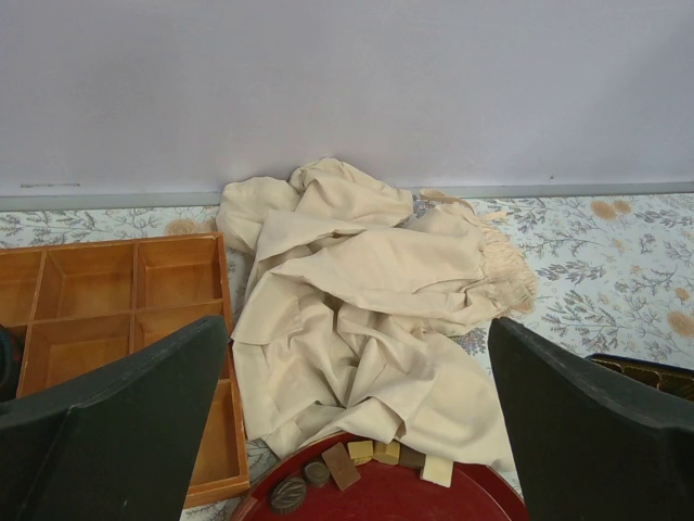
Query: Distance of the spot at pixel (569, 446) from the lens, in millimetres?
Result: 90
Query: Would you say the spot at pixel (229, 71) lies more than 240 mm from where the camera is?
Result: yes
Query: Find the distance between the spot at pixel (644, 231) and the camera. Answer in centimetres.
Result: 68.5
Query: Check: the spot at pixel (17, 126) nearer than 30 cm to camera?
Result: no
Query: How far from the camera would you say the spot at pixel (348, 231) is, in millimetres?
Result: 522
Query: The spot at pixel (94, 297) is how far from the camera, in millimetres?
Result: 492
